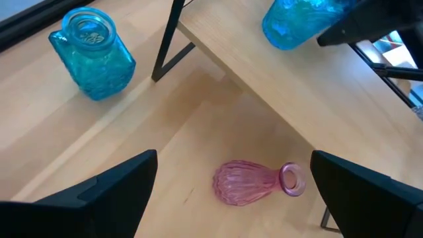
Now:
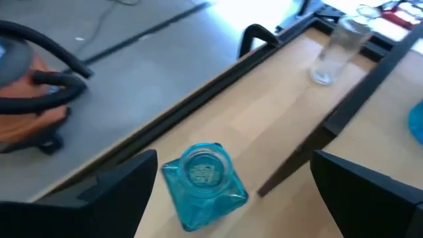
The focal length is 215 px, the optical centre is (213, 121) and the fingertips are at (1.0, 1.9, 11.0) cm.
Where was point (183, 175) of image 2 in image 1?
[70, 34]
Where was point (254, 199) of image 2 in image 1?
[148, 83]
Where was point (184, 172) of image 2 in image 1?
[70, 31]
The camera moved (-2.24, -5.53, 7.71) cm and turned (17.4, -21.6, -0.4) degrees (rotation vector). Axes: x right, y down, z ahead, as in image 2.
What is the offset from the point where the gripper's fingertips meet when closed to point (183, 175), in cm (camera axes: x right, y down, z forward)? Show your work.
In image 1: (70, 34)
Lens distortion: small
Corrected for the turn = (70, 34) rotated by (-17.4, 21.6, 0.4) degrees = (173, 111)
Disparity in y = 111 - 175 = -64 px
Pixels from centre = 111 - 121 = -10 px
Depth = (focal length * move down - pixels from centre * move ahead) / disparity = (215 * (-5.53) - (-10) * 7.71) / (-64) = (-1188.95 - (-77.1)) / (-64) = -1111.85 / (-64) = 17.4 cm
Right of the camera = (x - centre x) * depth / focal length = (183 - 213) * 17.4 / 215 = -2.4 cm
Down from the camera = (y - centre y) * depth / focal length = (175 - 121) * 17.4 / 215 = 4.4 cm
From the fingertips = (right, down, depth) - fingertips = (-2.4, 4.4, 17.4) - (1.0, 1.9, 11.0) = (-3.4, 2.5, 6.4) cm
Is that point where the fingertips would close? no
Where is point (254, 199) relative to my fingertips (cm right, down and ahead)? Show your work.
In image 1: (148, 83)
Lens distortion: small
Corrected for the turn = (148, 83) rotated by (-17.4, 21.6, 0.4) degrees = (232, 150)
Disparity in y = 150 - 199 = -49 px
Pixels from centre = 150 - 121 = 29 px
Depth = (focal length * move down - pixels from centre * move ahead) / disparity = (215 * (-5.53) - 29 * 7.71) / (-49) = (-1188.95 - 223.59) / (-49) = -1412.54 / (-49) = 28.8 cm
Right of the camera: about 5.5 cm
Down from the camera: about 10.6 cm
From the fingertips = (right, down, depth) - fingertips = (5.5, 10.6, 28.8) - (1.0, 1.9, 11.0) = (4.5, 8.7, 17.8) cm
Is that point where the fingertips would close? no
